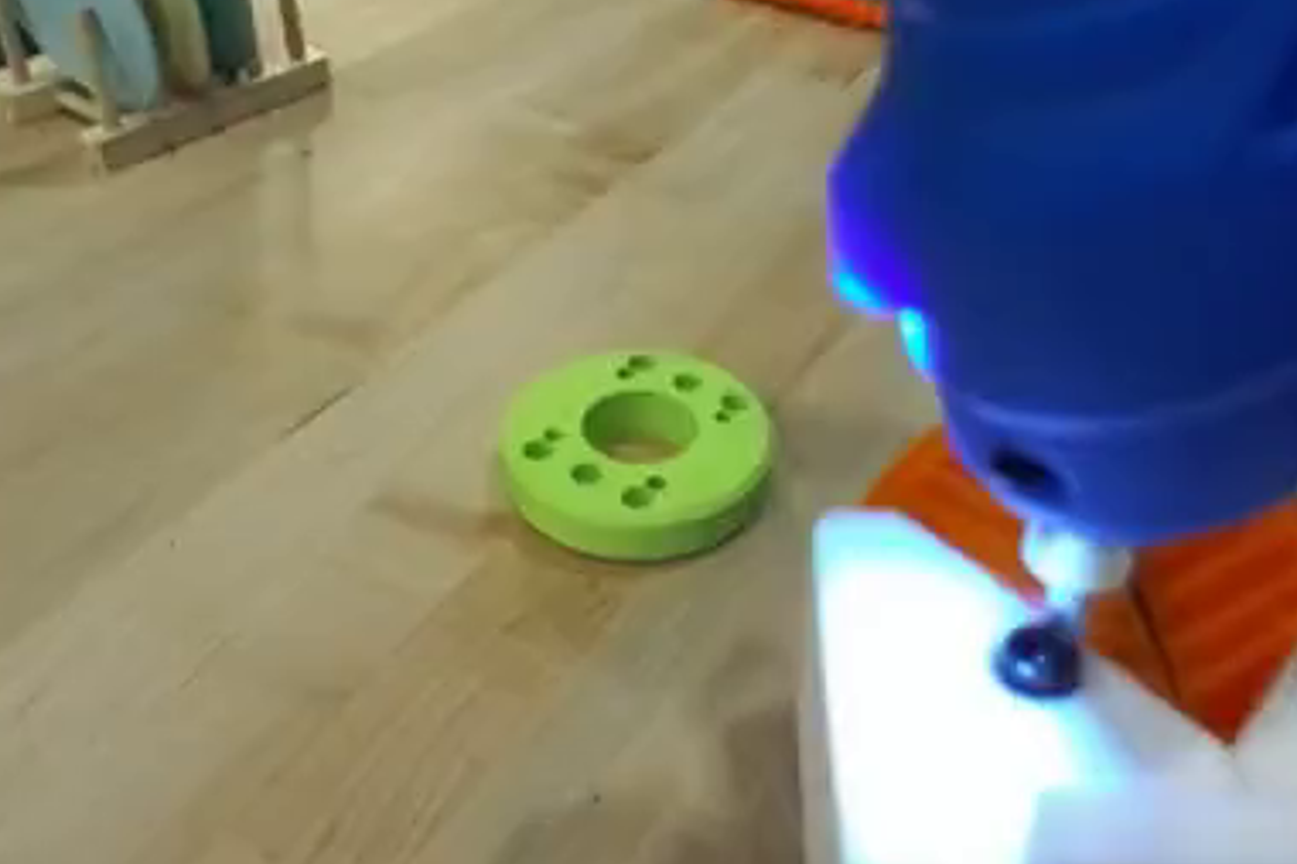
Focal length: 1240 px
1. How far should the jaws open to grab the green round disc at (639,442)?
0.085 m
